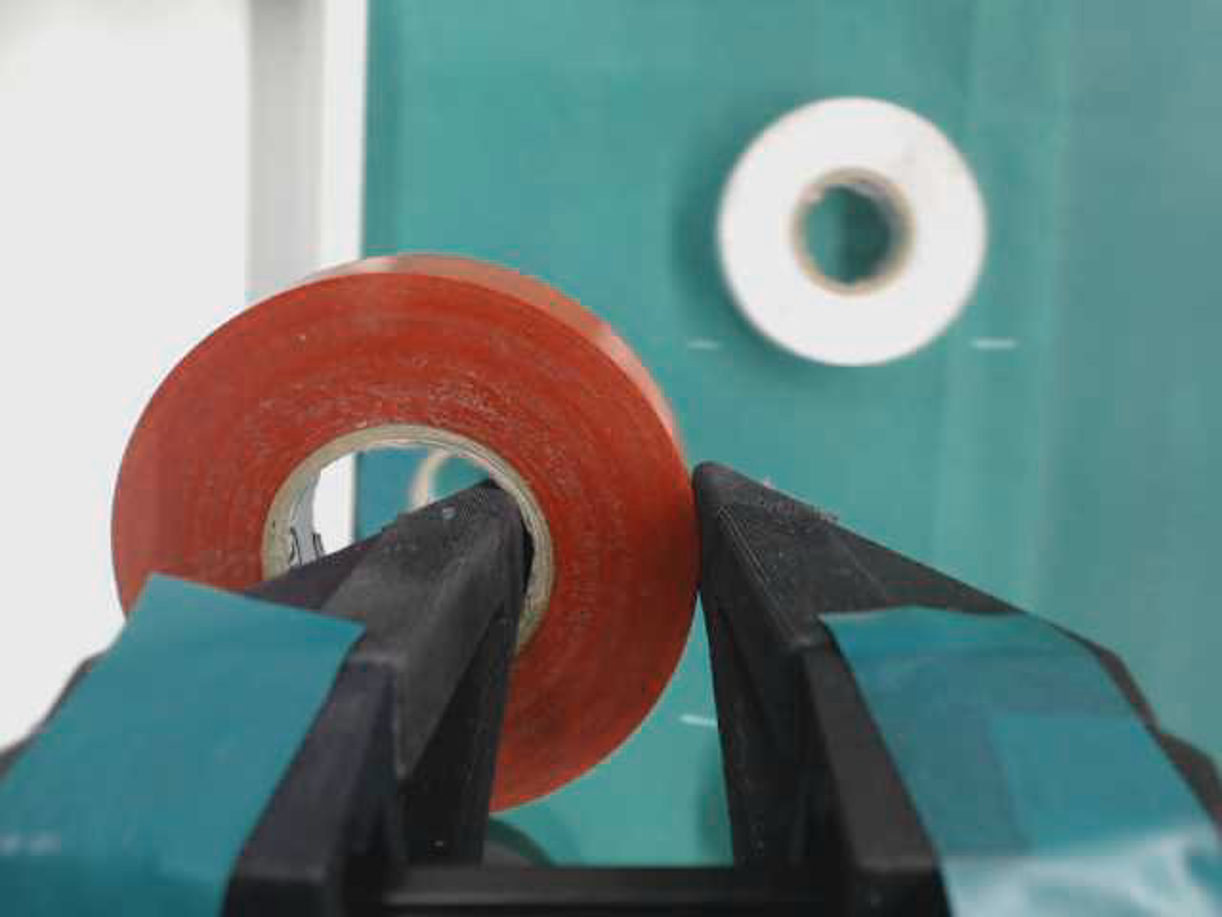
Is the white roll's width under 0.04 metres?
no
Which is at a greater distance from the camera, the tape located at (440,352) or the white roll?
The white roll is farther.
